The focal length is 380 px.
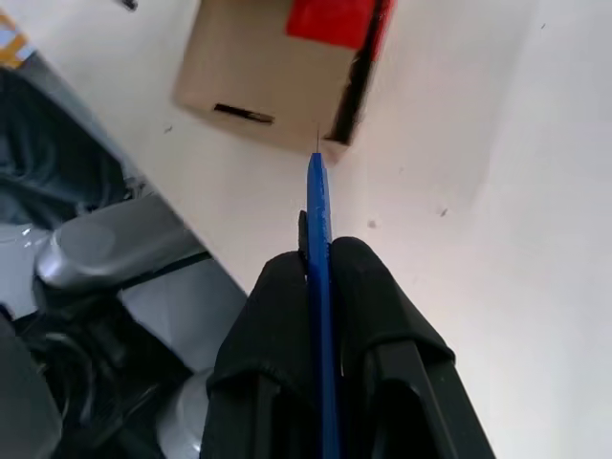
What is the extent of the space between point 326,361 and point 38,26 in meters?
0.378

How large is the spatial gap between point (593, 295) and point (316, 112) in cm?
17.9

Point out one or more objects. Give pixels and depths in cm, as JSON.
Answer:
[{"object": "box", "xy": [268, 91], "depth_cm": 19.2}]

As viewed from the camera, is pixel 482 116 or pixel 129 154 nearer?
pixel 482 116

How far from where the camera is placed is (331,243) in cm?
8.8

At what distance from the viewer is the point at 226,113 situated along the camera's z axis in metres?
0.198

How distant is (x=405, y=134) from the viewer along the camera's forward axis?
23.1 cm

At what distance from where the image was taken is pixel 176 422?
1.187 feet

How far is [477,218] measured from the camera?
0.221 m

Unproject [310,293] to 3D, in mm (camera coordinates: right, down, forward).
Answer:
(2, 13, 73)

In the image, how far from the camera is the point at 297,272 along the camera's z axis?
76 millimetres

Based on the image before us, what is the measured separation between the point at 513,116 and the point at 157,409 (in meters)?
0.407

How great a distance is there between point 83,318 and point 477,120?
1.337ft

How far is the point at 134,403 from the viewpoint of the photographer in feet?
1.254

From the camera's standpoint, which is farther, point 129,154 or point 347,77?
point 129,154

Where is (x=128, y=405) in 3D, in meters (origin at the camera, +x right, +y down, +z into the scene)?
(-0.174, 0.184, 0.379)

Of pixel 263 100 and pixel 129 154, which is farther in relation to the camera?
pixel 129 154

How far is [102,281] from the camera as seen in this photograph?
415 millimetres
